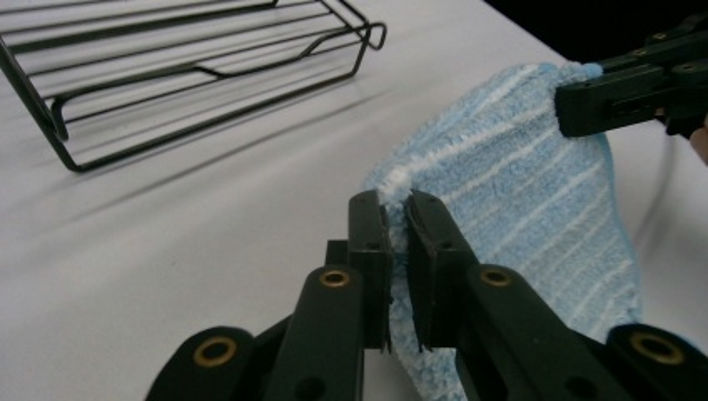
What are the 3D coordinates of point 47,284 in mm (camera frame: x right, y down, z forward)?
(-128, 35, 150)

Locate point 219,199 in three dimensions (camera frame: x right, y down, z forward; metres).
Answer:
(-0.072, -0.001, 0.194)

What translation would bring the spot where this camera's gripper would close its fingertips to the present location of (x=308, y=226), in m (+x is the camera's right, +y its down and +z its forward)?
(-0.035, 0.007, 0.085)

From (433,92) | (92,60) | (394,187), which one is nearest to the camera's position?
(394,187)

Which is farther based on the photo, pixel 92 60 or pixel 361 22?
pixel 361 22

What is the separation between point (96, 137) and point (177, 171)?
48 millimetres

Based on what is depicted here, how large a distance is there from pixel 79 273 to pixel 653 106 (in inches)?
10.14

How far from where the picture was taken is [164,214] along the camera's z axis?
18.1 cm

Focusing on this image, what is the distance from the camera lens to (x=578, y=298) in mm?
171

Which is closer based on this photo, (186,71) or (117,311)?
(117,311)

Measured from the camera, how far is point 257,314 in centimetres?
16.4

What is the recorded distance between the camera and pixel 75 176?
0.181 metres

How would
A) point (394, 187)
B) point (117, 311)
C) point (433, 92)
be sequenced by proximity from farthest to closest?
point (433, 92) → point (117, 311) → point (394, 187)

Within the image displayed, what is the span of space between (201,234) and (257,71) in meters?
0.139

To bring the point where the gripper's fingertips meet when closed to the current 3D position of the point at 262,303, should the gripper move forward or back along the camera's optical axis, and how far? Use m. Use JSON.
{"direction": "forward", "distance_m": 0.055}

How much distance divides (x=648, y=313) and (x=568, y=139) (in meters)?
0.143

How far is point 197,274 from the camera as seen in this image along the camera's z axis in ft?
0.552

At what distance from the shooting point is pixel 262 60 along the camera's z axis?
0.272 metres

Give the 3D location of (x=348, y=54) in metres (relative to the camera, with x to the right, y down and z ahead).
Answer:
(-0.005, -0.124, 0.306)

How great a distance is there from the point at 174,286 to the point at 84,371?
0.141ft

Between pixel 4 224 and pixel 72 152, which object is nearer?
pixel 4 224

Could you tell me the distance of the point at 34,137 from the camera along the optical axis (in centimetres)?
18.7

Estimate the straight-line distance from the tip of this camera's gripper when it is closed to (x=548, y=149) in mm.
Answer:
86

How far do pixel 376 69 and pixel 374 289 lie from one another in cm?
26.2

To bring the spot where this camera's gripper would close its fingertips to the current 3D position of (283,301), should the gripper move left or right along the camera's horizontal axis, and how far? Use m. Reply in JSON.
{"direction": "left", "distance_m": 0.043}

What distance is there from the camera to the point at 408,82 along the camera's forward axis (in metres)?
0.305

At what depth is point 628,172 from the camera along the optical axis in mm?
307
